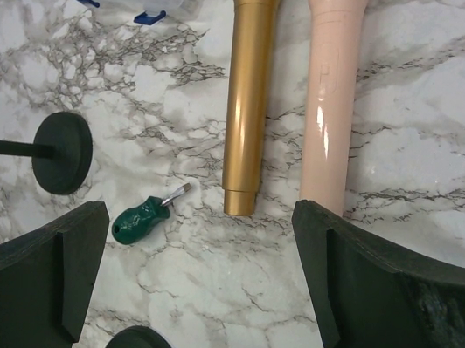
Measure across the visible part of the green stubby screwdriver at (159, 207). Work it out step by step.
Real size ~ 8.9 cm
Edges: (113, 237), (189, 189)
Size in pixels = sqrt((189 - 113)**2 + (237 - 189)**2) = 90 px
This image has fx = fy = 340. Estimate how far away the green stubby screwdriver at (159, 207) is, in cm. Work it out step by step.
Depth = focal length * real size / size in pixels = 340 * 8.9 / 90 = 33.6 cm
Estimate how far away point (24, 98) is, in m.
0.530
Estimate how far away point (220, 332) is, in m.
0.303
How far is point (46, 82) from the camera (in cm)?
50.1
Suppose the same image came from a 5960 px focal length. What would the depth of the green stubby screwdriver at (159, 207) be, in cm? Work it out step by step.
Depth = focal length * real size / size in pixels = 5960 * 8.9 / 90 = 589.4 cm
